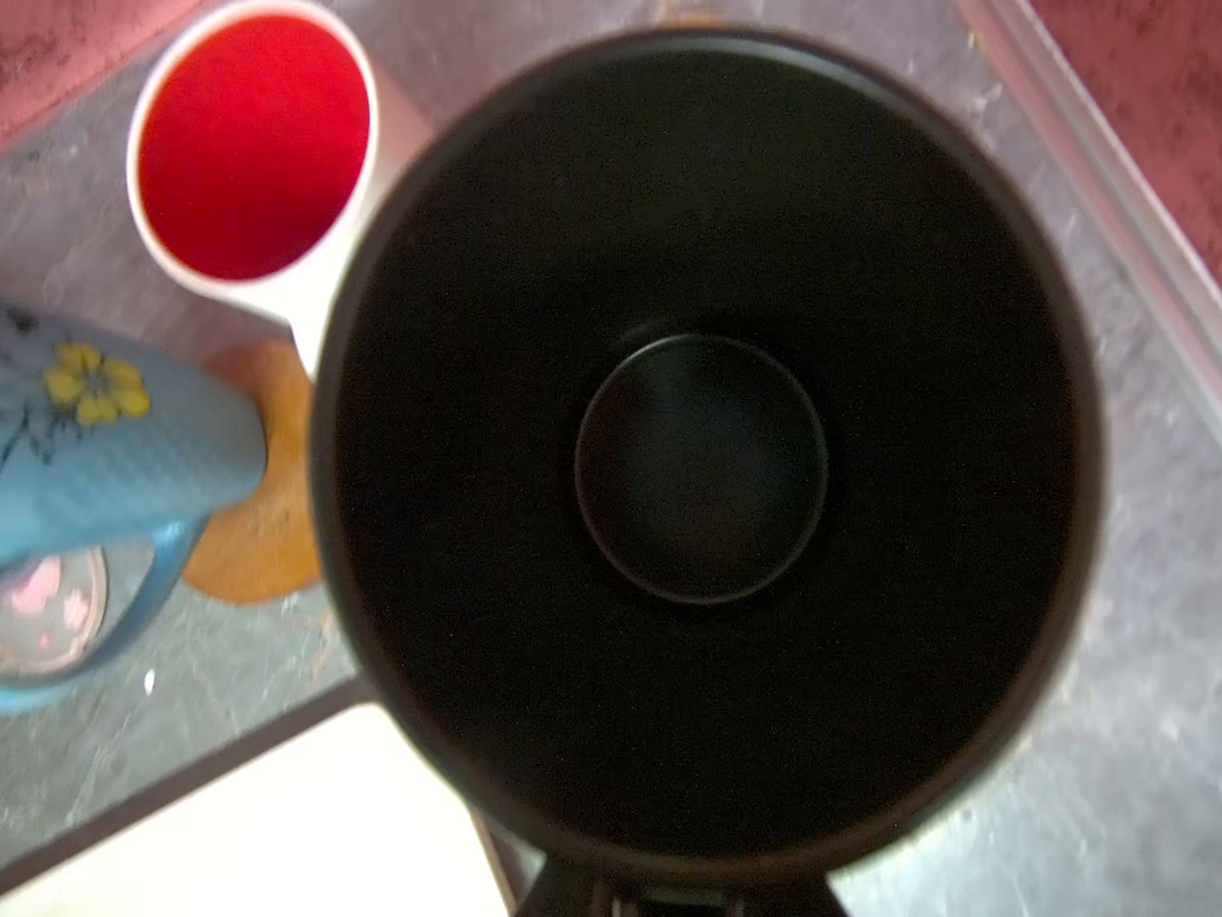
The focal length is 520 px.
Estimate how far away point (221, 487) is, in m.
0.205
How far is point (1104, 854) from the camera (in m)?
0.185
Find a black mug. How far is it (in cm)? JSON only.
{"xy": [705, 425], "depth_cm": 14.0}
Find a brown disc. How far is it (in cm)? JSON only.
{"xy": [252, 562], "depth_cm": 22.5}
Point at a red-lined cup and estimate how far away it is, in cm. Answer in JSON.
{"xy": [277, 135], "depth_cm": 18.2}
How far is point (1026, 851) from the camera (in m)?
0.188
